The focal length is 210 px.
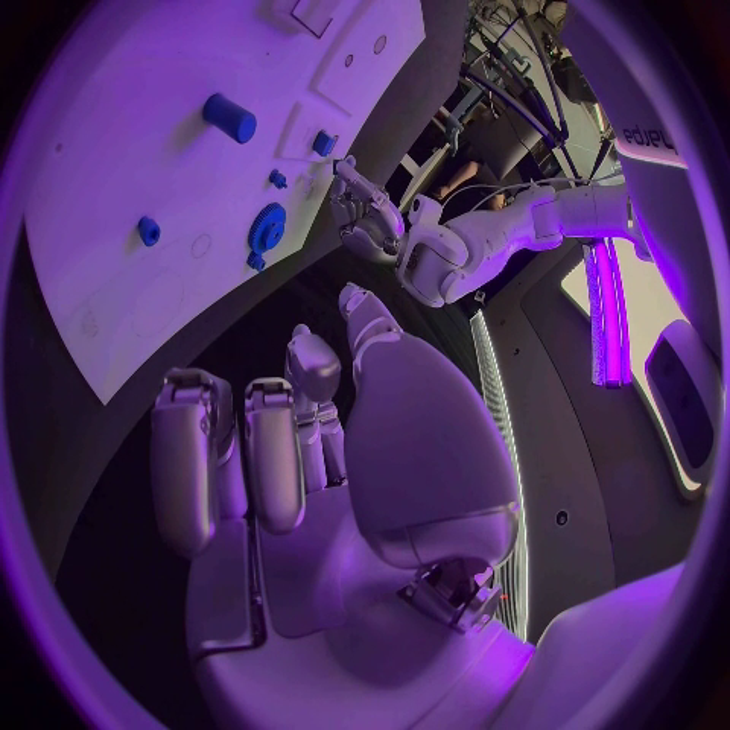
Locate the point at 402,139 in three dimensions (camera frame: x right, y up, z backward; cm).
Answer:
(11.5, 48.2, -41.4)

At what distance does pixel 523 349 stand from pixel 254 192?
2288 mm

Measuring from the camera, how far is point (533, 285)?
1.912 m

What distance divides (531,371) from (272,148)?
2.102 meters

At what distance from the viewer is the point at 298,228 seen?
0.328 metres

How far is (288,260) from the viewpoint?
40.2 centimetres

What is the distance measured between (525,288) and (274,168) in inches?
114.31

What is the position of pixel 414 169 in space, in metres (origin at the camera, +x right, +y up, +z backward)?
(0.442, 1.254, -1.330)

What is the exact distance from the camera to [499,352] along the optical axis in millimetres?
1939

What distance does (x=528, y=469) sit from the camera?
108.8cm

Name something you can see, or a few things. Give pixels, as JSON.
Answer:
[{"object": "board", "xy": [108, 137]}]

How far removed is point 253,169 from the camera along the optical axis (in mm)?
147

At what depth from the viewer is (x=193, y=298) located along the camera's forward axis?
7.29 inches

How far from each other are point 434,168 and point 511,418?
5.705ft

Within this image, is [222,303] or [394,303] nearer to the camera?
[222,303]

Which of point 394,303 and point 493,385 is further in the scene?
point 493,385

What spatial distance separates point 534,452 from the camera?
1.110 m
